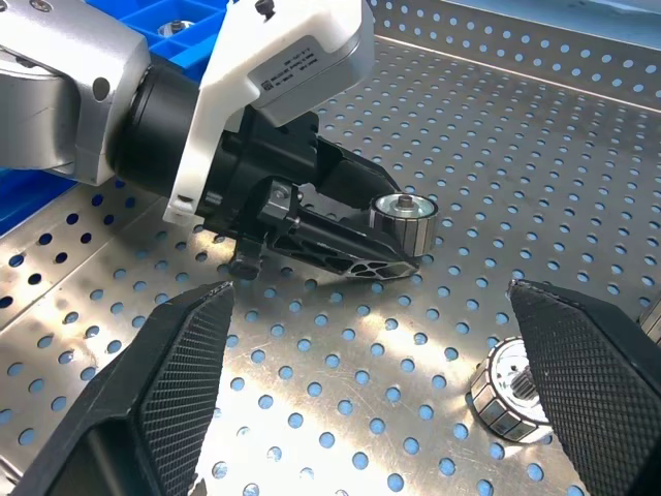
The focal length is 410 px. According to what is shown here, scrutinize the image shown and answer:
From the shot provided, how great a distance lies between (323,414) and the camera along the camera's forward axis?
0.177 m

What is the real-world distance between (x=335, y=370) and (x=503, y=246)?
0.408 feet

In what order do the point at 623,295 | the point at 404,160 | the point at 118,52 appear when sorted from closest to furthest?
1. the point at 118,52
2. the point at 623,295
3. the point at 404,160

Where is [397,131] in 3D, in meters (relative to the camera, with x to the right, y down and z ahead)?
(0.054, -0.084, 0.305)

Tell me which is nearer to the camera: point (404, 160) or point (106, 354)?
point (106, 354)

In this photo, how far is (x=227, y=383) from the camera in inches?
7.26

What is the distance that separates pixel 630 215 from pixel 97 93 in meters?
0.295

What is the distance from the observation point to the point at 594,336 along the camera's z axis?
0.235 feet

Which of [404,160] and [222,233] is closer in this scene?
[222,233]

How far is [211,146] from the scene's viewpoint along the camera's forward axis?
0.141m

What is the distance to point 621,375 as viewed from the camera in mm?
65

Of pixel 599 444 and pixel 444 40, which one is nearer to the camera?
pixel 599 444

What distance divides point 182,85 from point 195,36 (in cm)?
18.1

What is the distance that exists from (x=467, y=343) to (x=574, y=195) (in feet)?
0.465

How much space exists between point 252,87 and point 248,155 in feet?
0.118

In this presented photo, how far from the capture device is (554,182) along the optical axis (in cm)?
27.3

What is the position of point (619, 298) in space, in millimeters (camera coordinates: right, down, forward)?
(158, 29, 217)

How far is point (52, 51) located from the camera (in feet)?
0.410

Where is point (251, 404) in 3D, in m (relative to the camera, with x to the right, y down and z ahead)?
(-0.032, 0.070, 0.179)

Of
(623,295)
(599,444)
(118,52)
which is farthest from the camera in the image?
(623,295)

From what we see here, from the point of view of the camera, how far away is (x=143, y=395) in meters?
0.060

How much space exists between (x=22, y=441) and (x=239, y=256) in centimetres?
11.6

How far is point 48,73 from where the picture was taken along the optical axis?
0.124m
